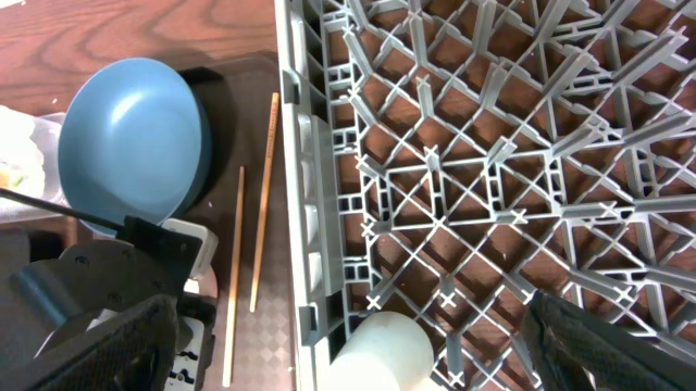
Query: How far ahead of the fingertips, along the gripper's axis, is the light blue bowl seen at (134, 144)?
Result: 35 cm.
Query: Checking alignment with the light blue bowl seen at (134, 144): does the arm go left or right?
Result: Left.
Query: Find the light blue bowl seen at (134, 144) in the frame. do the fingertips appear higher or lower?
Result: Lower.
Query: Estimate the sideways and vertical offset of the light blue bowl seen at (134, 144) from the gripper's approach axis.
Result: 27 cm to the left, then 6 cm down.
